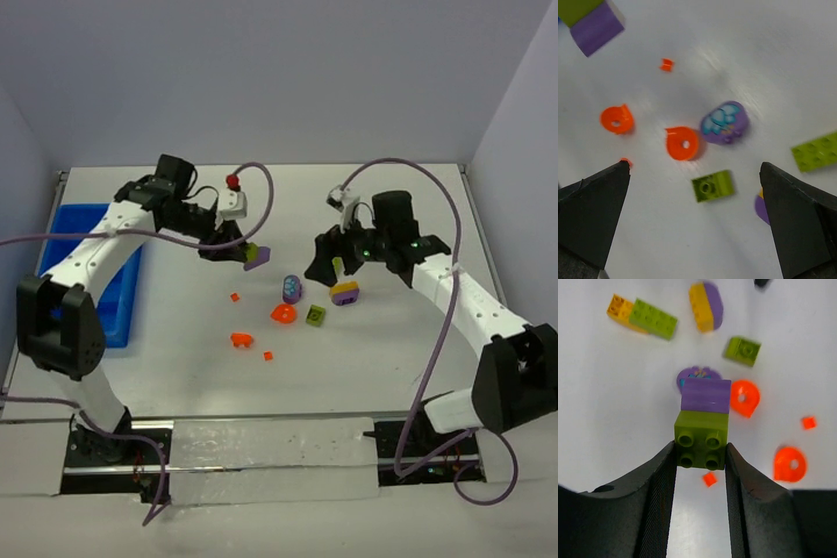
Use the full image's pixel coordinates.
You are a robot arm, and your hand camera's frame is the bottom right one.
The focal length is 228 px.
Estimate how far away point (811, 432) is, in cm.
33.4
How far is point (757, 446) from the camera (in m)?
0.329
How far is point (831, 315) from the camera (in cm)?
36.5
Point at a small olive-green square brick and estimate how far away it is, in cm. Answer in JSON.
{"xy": [742, 349], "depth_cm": 33.1}
